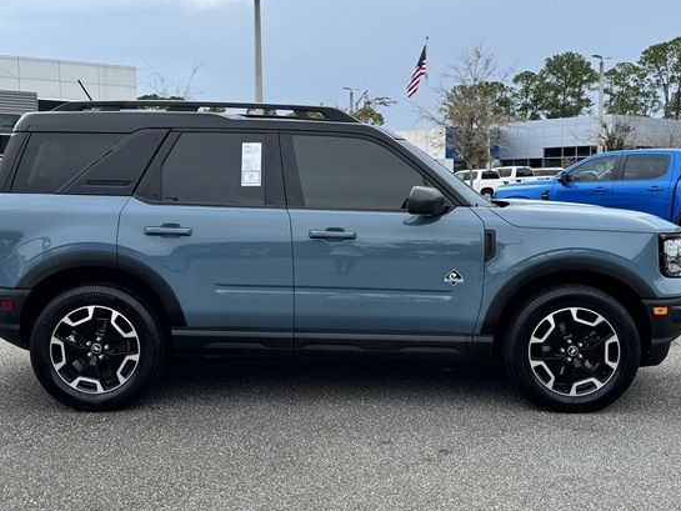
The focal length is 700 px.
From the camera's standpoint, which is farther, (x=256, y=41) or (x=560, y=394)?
(x=256, y=41)

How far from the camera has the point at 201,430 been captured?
4.12m

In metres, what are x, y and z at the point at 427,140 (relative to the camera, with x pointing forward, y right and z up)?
(53.45, 6.69, 8.80)

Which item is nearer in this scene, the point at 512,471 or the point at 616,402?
the point at 512,471

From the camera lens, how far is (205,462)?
3.67 meters

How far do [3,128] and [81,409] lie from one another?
110 feet

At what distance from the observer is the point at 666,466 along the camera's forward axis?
144 inches

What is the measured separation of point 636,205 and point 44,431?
9930mm

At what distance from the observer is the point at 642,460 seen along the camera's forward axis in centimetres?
375

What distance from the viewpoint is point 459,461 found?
3697 millimetres

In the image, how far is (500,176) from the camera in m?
33.9

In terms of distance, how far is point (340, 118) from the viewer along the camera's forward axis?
183 inches

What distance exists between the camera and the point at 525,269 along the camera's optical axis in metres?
4.30

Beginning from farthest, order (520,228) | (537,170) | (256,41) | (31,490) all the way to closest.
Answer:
(537,170) → (256,41) → (520,228) → (31,490)

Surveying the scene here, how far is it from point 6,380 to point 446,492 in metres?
3.44

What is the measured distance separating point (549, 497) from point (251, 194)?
2.45 metres

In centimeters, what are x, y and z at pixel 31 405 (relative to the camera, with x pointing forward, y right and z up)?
(458, -201, -98)

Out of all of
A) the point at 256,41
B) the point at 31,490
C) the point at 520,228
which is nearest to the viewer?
the point at 31,490

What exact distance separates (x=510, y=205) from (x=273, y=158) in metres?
1.63

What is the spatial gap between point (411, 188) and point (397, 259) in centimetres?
48

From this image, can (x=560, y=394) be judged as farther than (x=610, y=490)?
Yes

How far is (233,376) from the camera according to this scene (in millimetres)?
5180

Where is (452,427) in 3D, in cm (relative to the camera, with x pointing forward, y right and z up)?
(418, 67, -103)
